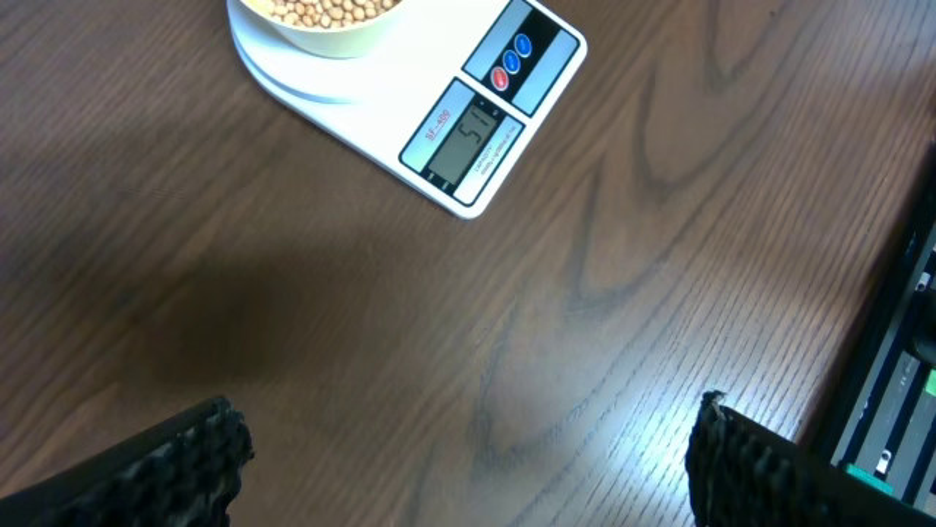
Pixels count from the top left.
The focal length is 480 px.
Operator: Looking at this frame, how far are the fingertips from the scale at (436, 104)?
Robot: 24.7 centimetres
Operator: Looking at this frame, how far are the fingertips from the display at (473, 131)?
Robot: 23.9 centimetres
Operator: Looking at this frame, how far are the fingertips from the bowl at (337, 43)?
Robot: 22.9 centimetres
